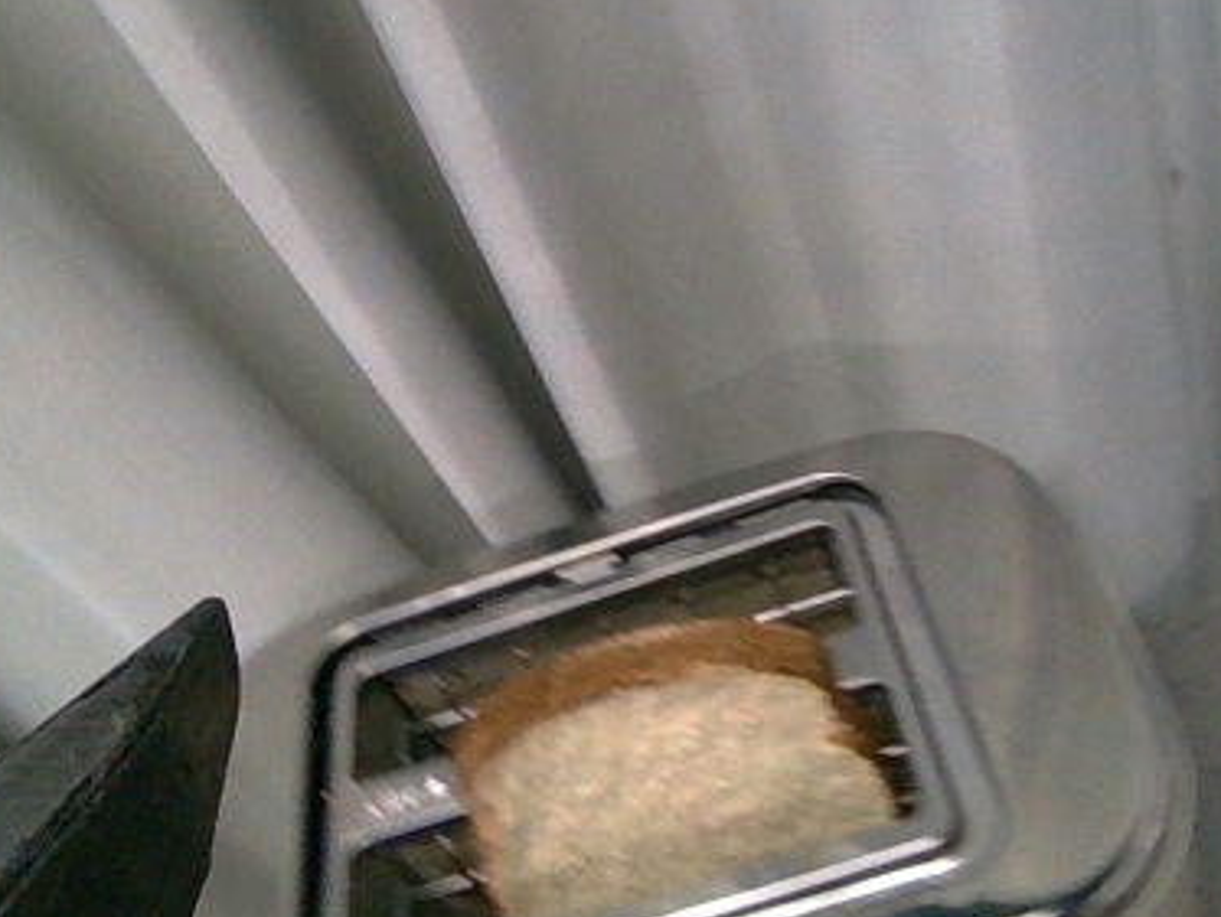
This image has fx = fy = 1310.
Q: Tell me the width of the bread at [651, 801] in the real world.
A: about 0.061 m
Q: Estimate the physical length of the bread at [651, 801] from the picture.
A: about 0.096 m
Q: Give me the range from the camera to the bread at [651, 801].
A: about 0.295 m
Q: Please report the distance between the lens and the toaster at [1030, 690].
A: about 0.295 m
